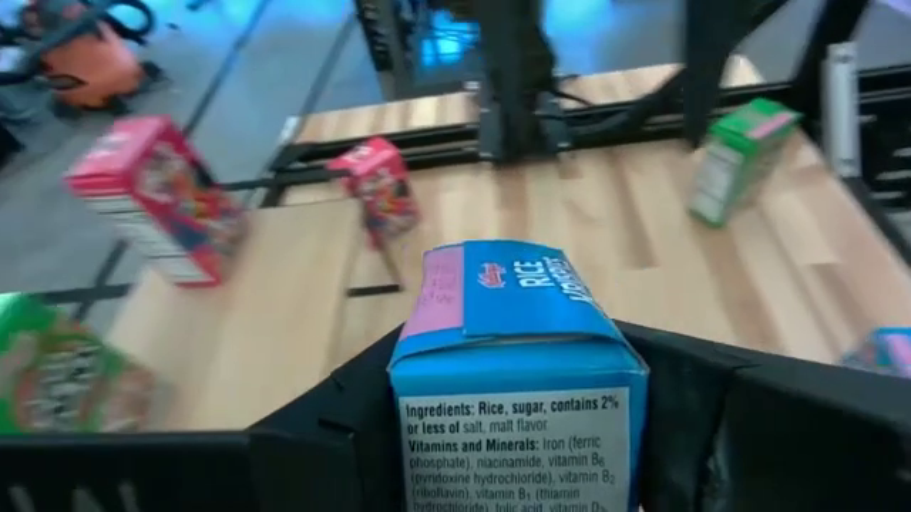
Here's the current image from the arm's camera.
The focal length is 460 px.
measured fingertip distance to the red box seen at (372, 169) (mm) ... 424
